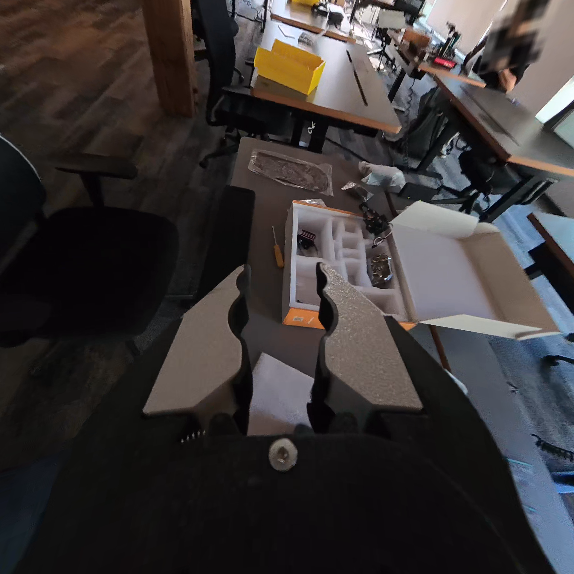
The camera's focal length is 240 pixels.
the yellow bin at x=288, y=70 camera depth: 43.3 inches.
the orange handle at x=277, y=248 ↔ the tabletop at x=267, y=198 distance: 8.4 inches.
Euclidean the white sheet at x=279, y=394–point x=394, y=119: 56.3 inches.
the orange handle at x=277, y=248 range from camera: 25.8 inches.
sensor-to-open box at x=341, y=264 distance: 23.6 inches.
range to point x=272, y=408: 17.9 inches.
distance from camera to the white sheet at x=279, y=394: 18.5 inches.
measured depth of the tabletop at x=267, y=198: 30.3 inches.
